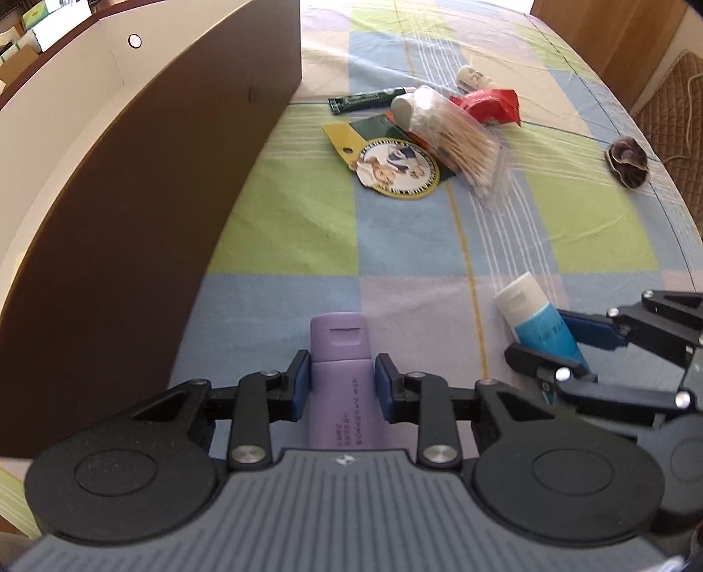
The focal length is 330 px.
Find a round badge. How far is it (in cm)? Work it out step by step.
Location: (396, 167)
Opposite edges: (358, 156), (438, 181)
Apparent size = √((438 - 358)² + (181 - 156)²) = 84 px
True size ≈ 6.3 cm
Distance = focal length × true size / apparent size = 330 × 6.3 / 84 = 24.8 cm
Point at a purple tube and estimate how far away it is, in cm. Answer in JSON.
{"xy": [345, 410], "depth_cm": 12.6}
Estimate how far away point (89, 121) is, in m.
0.260
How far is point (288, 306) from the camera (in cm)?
18.7
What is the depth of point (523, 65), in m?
0.337
